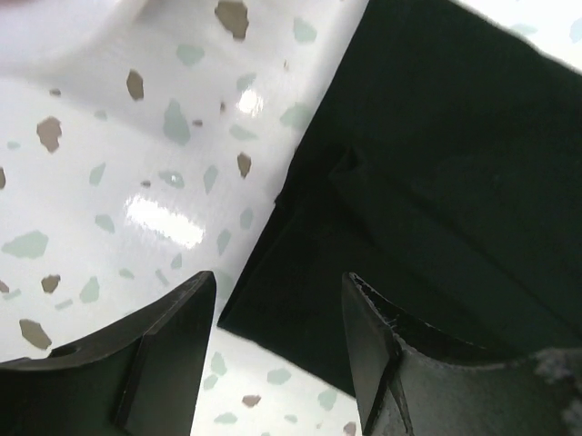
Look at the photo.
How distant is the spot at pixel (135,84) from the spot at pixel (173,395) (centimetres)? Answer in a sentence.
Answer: The distance is about 14.8 centimetres.
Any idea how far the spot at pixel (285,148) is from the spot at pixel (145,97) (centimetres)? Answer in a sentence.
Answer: It comes to 7.5 centimetres.
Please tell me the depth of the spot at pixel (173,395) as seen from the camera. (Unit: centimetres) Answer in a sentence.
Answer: I'd say 9.5 centimetres.
